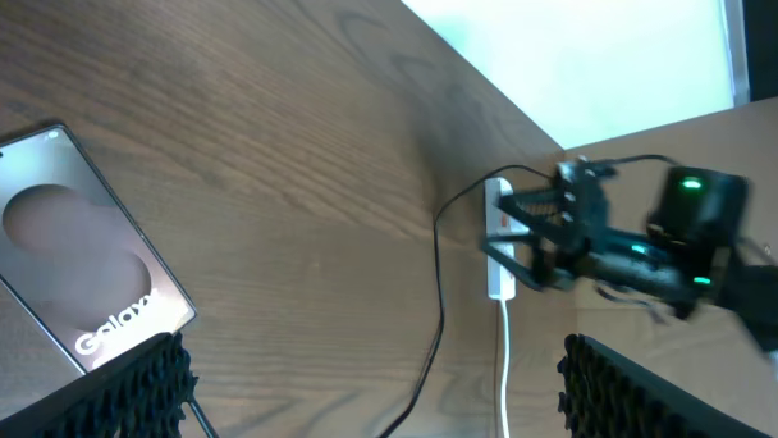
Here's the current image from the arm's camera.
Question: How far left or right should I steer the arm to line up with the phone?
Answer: Left: 0.204 m

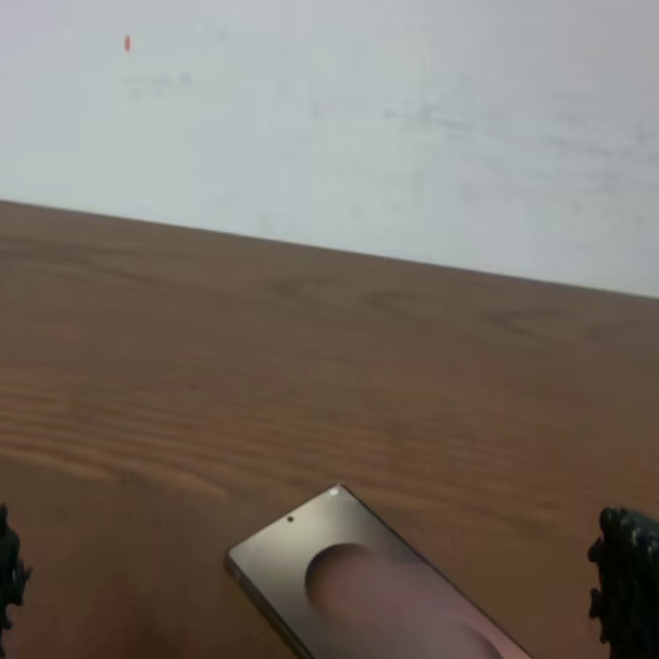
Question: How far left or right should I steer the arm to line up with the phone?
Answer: Right: 0.018 m

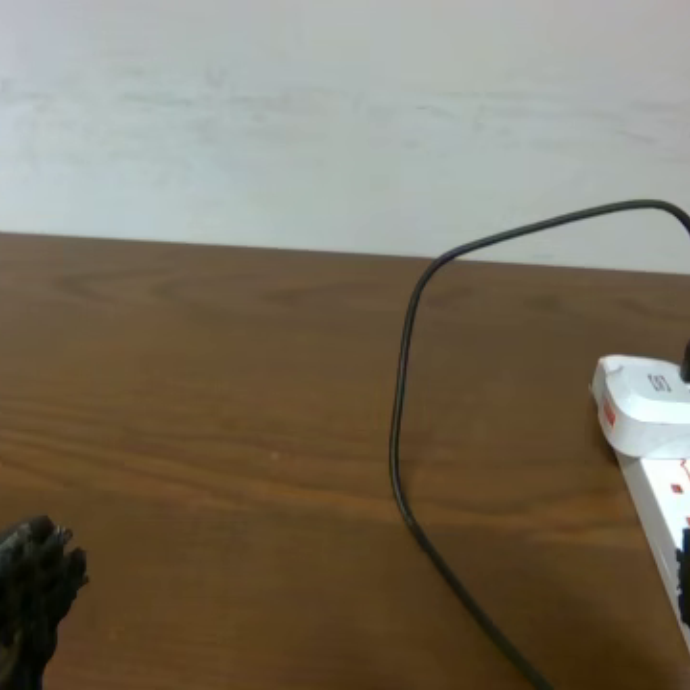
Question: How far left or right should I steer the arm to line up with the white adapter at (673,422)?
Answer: Right: 0.162 m

